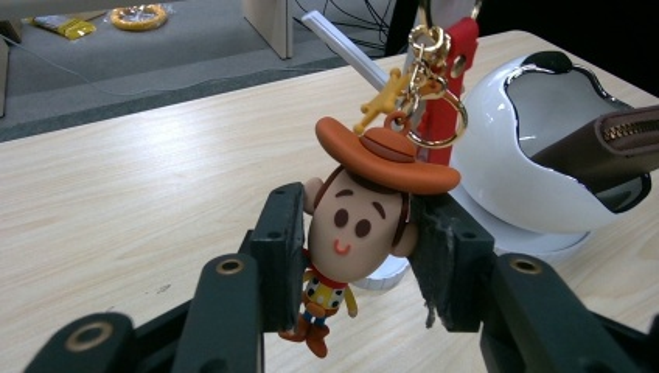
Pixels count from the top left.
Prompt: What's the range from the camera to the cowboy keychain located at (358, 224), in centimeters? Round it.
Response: It's about 9 cm away.

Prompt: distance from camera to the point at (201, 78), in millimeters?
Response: It's 1422 mm away.

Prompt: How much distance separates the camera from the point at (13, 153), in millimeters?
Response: It's roughly 287 mm from the lens.

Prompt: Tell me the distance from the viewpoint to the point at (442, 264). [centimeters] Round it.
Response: Approximately 8 cm.

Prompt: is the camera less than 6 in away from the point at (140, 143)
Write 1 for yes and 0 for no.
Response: 0

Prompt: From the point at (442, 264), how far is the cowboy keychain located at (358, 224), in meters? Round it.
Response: Best guess: 0.02 m.

